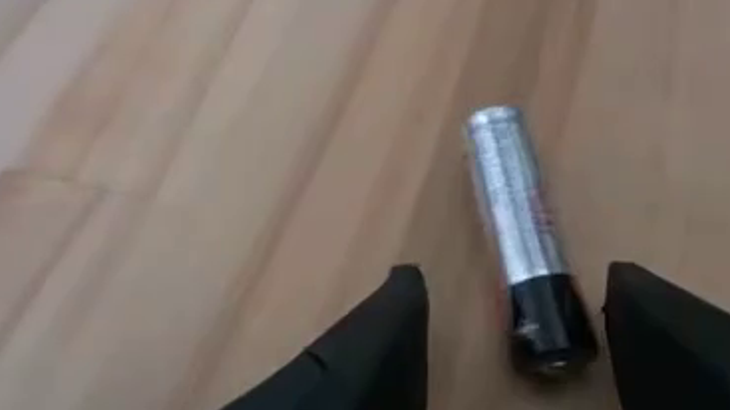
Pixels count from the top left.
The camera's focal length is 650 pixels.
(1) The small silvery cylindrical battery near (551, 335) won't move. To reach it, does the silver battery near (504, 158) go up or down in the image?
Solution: Down
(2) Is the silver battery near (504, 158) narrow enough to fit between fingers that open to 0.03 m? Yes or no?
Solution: Yes
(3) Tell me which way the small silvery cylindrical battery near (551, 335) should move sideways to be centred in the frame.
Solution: Left
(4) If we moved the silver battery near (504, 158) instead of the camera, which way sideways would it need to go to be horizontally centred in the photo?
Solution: Left
